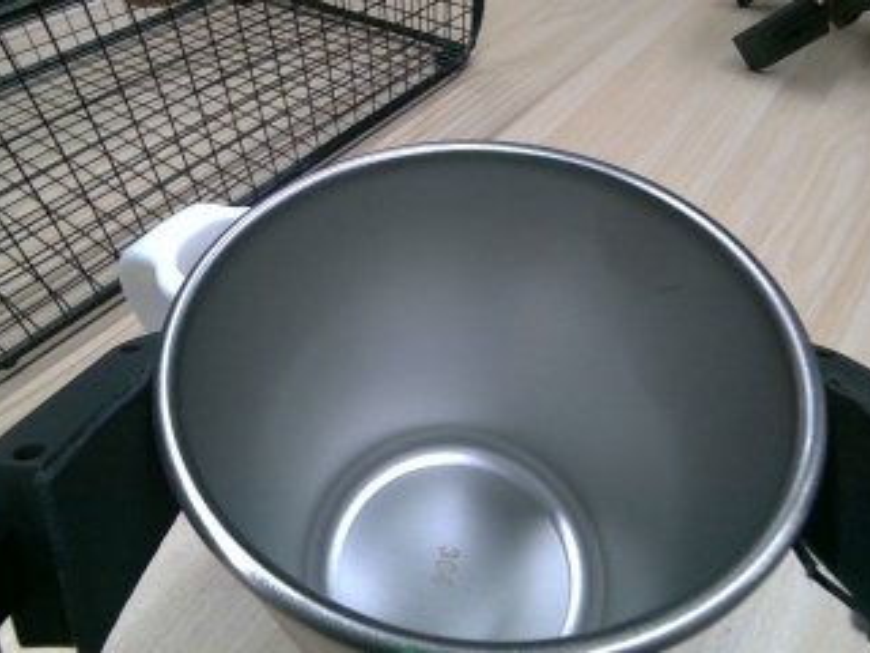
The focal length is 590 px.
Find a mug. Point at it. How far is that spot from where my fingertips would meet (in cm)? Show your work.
Where the fingertips would meet: pixel (466, 366), depth ~ 11.4 cm
Mug: pixel (493, 409), depth ~ 12.3 cm
Forward = object depth - fingertip depth = 12.3 - 11.4 = 0.9 cm
Right of the fingertips ~ 0.6 cm
Down from the fingertips ~ 1.0 cm
Distance = sqrt(forward**2 + right**2 + down**2) = sqrt(0.9**2 + 0.6**2 + 1.0**2) = 1.5 cm
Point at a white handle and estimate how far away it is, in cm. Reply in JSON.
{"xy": [175, 259], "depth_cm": 10.3}
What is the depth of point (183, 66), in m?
0.354
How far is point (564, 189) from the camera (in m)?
0.098
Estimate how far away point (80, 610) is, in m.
0.064
